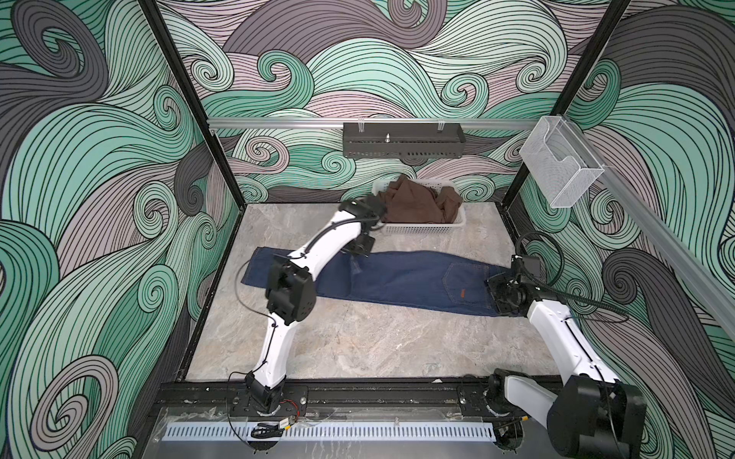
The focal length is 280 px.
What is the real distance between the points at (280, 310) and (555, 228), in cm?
96.4
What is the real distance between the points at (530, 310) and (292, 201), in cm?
100.9
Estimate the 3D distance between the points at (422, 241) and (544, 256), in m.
0.451
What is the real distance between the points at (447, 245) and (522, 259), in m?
0.441
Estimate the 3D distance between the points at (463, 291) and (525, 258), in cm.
33.1
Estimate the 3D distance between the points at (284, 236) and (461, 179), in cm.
79.2
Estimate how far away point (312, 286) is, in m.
0.552
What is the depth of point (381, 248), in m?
1.104
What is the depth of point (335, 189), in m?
1.233
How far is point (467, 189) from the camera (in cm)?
125.5
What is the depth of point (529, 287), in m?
0.604
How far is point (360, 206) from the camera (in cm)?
66.7
